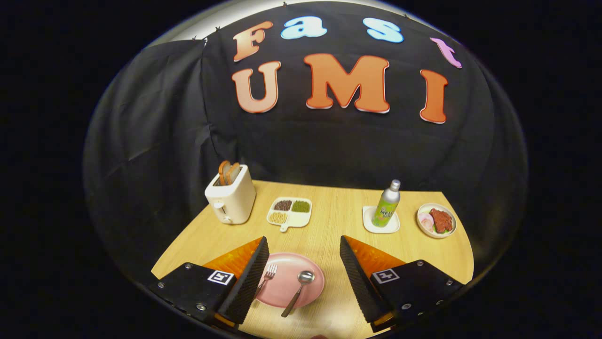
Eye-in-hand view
Taking depth into account, what's the distance between the fork at pixel (x=267, y=274) and the sectioned snack tray at pixel (x=289, y=212), in centimeters?
Answer:
approx. 27.5 centimetres
Taking depth into account, what's the distance between the bottle at pixel (x=386, y=205) and the toaster at pixel (x=230, y=197), in centimeters?
Answer:
approx. 47.5 centimetres
Taking depth into account, what's the distance between the wooden worktop at pixel (x=334, y=212) and the pink plate at pixel (x=315, y=286), in centimeters?
Answer:
approx. 32.7 centimetres
depth of the sectioned snack tray
[centimeters]
Answer:
approx. 55.2 centimetres
